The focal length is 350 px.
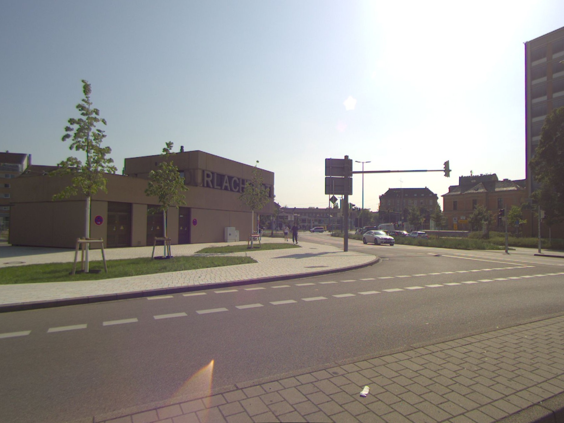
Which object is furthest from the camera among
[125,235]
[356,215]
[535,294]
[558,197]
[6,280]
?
[356,215]

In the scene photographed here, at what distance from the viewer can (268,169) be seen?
3989 cm

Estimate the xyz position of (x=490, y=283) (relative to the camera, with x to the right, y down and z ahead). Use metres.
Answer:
(5.22, 1.74, 8.48)

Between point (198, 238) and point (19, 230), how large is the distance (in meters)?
12.2

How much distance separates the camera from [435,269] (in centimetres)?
1157

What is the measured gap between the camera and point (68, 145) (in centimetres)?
1151

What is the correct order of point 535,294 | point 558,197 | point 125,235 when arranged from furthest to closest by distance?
point 558,197 > point 125,235 > point 535,294

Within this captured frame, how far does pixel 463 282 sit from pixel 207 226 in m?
24.4

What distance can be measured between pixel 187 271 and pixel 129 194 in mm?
14913

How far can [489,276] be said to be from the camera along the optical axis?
9.99 m

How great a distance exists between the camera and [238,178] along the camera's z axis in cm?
3463

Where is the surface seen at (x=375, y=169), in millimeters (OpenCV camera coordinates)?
(6507, -2785, 23766)

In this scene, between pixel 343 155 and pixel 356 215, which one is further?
pixel 356 215

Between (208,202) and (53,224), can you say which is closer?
(53,224)

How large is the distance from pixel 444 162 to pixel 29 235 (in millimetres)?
29337

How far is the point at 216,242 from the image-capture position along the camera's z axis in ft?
92.7

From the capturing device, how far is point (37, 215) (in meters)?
23.6

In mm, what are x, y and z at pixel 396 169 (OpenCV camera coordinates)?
(8100, -2838, 24295)

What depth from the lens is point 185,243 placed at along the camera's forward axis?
2626 centimetres

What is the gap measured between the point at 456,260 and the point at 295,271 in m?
8.43

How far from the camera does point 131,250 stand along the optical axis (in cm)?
2017

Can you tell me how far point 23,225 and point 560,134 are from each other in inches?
2042

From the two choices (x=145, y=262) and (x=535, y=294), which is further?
(x=145, y=262)
